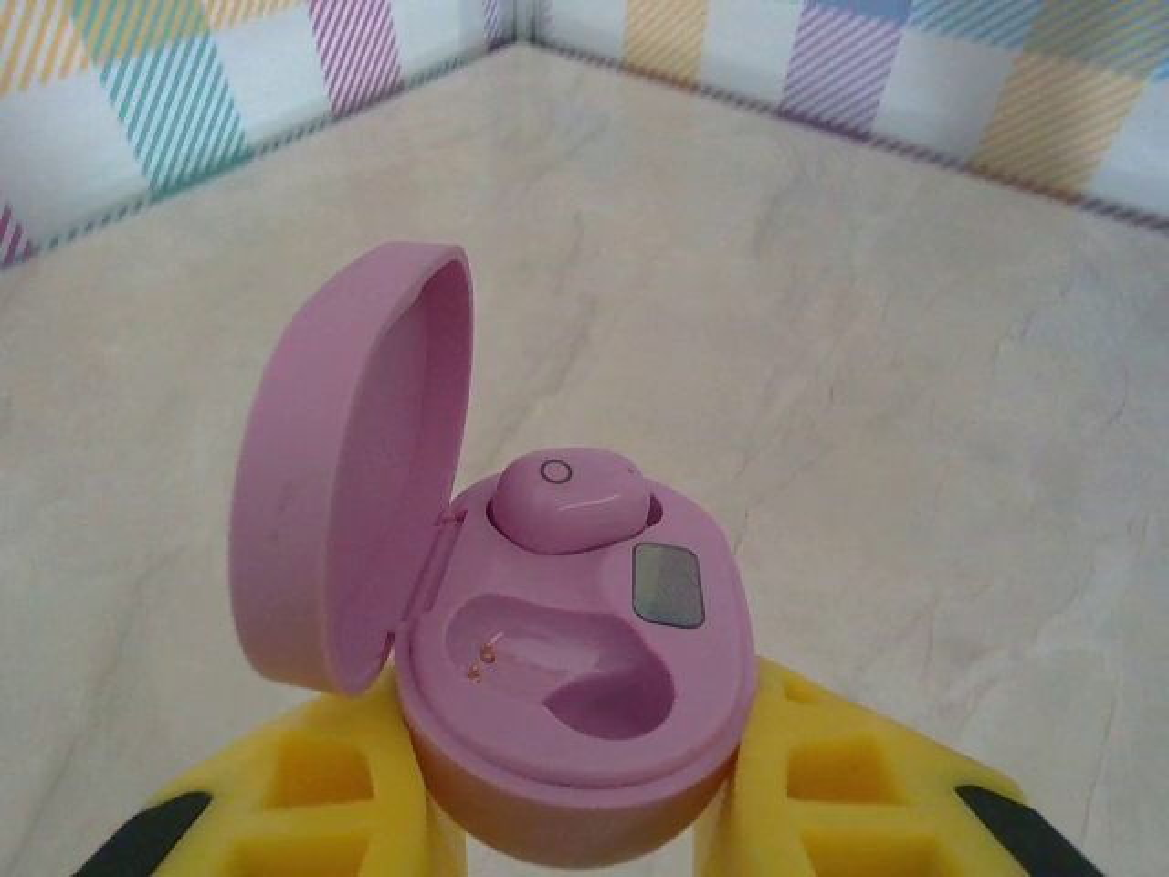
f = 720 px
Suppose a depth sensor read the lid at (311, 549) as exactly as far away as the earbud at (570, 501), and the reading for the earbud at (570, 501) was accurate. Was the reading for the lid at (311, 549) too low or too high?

Too high.

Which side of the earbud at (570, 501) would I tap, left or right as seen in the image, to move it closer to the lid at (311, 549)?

Right.

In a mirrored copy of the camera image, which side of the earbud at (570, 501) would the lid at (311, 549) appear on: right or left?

Right.

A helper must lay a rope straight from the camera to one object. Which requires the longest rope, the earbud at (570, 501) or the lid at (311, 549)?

The earbud.

